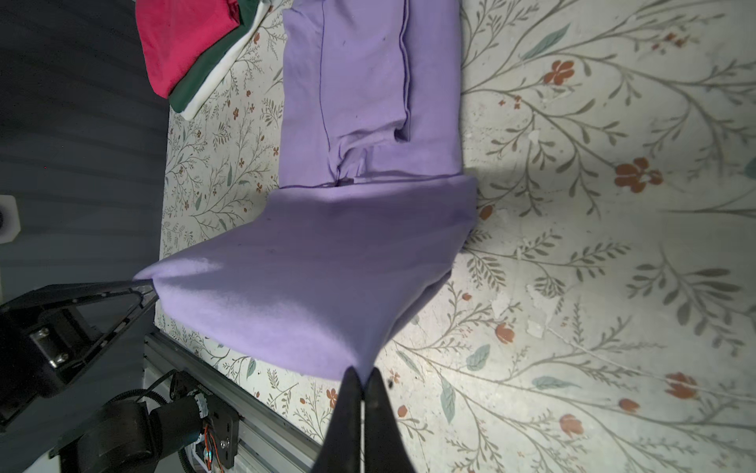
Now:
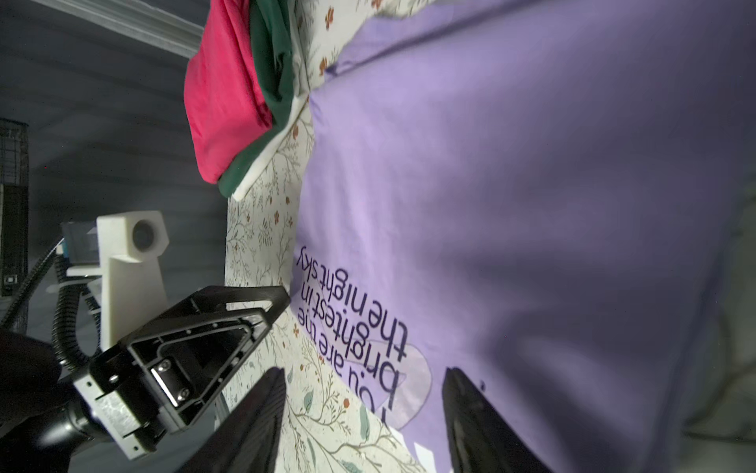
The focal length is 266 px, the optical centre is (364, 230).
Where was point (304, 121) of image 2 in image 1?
[266, 27]
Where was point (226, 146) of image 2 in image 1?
[193, 43]
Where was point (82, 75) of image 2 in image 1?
out of view
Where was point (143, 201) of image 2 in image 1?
[67, 125]
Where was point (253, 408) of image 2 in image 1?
on the gripper
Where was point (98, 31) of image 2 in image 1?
out of view
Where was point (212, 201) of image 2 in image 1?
[146, 140]
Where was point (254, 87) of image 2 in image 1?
out of view
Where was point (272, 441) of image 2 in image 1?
on the gripper
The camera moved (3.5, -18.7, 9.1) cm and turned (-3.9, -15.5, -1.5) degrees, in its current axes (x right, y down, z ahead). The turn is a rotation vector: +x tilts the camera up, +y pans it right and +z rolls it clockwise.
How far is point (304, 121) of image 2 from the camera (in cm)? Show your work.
In image 1: (266, 27)
Lens distortion: small, but non-square pixels can throw off triangulation
Estimated depth ≈ 28.5 cm
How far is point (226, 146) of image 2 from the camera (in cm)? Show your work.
In image 1: (193, 43)
Lens distortion: small, but non-square pixels can throw off triangulation
Estimated depth ≈ 31.7 cm
